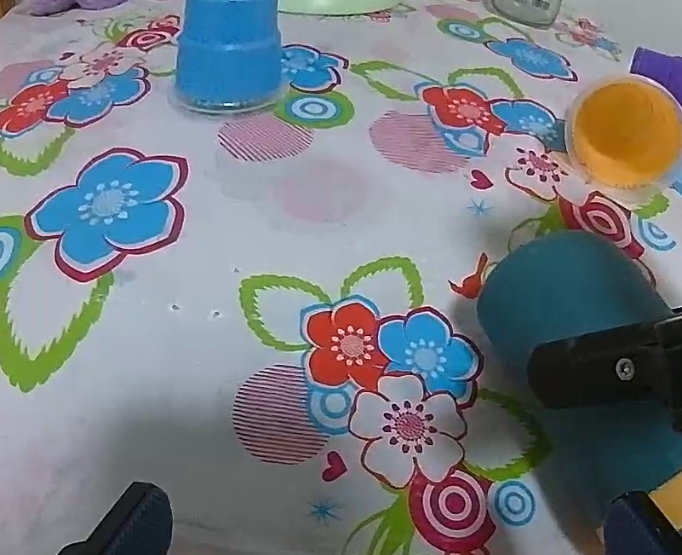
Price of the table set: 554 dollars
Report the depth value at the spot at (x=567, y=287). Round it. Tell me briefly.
0.16 meters from the camera.
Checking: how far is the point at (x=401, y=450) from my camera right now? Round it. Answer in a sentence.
I'd estimate 0.17 meters.
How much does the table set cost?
The table set costs 554 dollars.
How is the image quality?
Somewhat soft and grainy
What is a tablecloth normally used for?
Covering and protecting a table
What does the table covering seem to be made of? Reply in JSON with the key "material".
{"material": "plastic or vinyl"}
